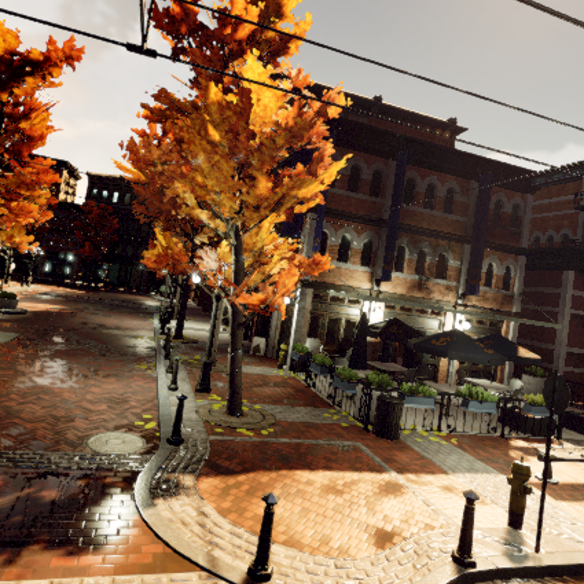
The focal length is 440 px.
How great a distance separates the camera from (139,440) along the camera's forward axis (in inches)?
330

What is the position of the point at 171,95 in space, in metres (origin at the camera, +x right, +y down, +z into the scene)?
(-3.14, -5.13, 11.06)

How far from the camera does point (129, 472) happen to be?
23.2 ft

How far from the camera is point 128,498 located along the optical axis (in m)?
6.31

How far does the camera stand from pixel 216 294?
38.9 ft

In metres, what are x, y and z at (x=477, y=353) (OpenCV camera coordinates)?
(5.07, 1.64, 12.22)

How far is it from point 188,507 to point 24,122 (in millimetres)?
28990

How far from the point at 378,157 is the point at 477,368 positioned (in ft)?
33.1

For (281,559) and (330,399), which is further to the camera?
(330,399)

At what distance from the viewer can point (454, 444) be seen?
10755mm

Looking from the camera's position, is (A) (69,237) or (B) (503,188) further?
(A) (69,237)

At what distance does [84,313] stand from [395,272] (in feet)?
59.8

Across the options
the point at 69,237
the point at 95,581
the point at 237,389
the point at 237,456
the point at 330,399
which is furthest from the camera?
the point at 69,237

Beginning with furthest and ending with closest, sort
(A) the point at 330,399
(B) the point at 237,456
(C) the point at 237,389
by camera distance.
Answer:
(A) the point at 330,399 > (C) the point at 237,389 > (B) the point at 237,456

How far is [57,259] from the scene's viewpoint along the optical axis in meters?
55.0

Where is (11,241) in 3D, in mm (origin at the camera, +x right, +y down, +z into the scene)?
(-21889, -4063, 33902)

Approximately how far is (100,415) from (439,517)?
6.74 m

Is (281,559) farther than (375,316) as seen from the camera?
No

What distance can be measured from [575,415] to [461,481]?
7.57 m

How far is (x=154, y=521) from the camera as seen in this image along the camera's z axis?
5763 millimetres

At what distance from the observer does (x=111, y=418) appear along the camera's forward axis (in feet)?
30.6

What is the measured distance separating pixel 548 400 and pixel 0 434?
879 cm

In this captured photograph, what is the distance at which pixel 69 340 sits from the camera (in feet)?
56.1
